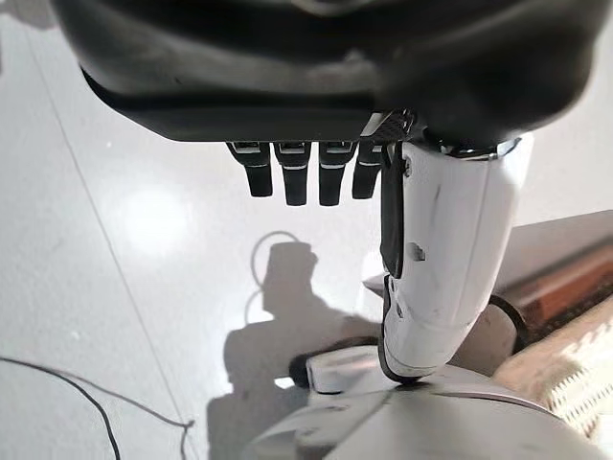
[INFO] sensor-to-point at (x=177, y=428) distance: 0.505m.
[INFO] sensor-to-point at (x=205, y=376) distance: 0.528m.
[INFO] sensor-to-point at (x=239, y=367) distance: 0.536m.
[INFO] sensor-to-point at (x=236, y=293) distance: 0.567m.
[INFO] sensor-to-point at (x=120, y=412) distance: 0.504m.
